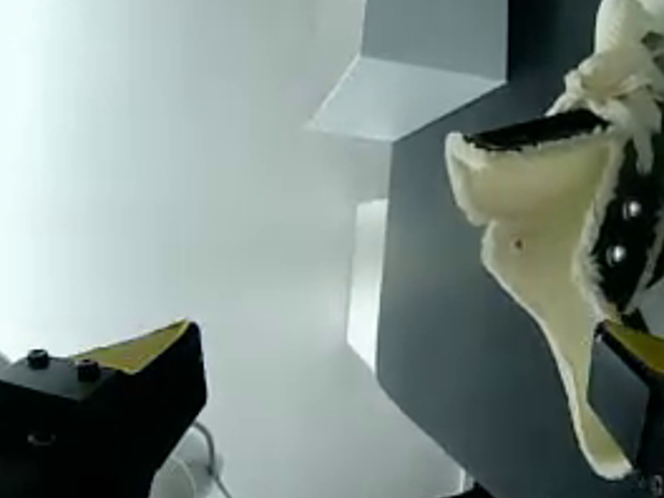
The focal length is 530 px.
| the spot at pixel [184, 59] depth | 1566 millimeters. |
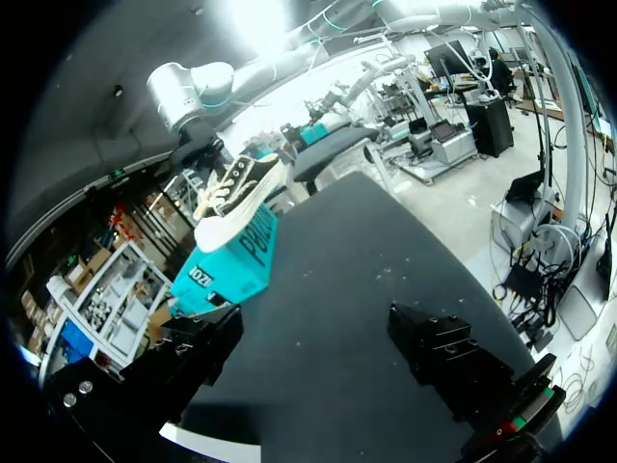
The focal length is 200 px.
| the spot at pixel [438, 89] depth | 1466 millimeters. |
